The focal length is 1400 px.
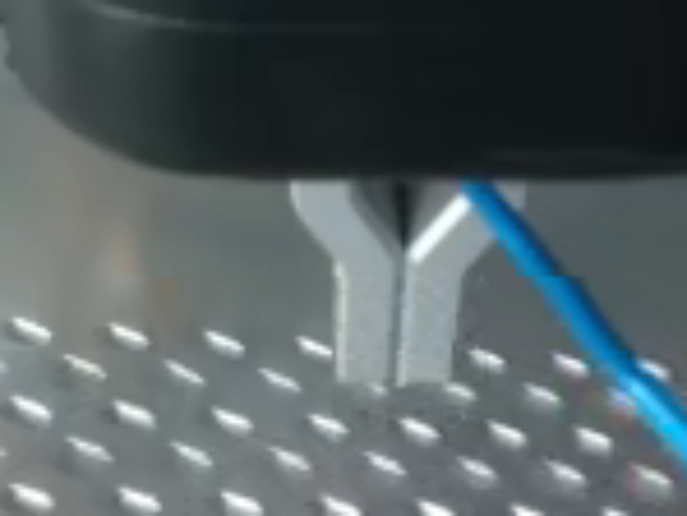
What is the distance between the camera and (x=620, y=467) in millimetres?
299

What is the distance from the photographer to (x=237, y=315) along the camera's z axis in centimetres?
29.9

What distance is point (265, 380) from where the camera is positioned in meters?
0.290

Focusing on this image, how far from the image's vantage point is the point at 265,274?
1.016ft

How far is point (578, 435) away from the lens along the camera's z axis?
0.990 ft

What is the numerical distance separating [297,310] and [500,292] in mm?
50

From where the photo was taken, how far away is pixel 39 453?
264 mm

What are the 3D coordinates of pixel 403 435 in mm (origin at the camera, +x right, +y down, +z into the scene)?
(12, 37, 292)

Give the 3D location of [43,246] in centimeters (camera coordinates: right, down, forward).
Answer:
(-6.4, -0.2, 29.8)

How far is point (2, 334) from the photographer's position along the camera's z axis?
280mm

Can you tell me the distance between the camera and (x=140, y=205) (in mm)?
314

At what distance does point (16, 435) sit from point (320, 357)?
0.224 feet

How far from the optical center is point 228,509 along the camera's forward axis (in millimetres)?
270

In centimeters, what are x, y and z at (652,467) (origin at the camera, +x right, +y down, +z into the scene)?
(6.6, 4.5, 30.1)
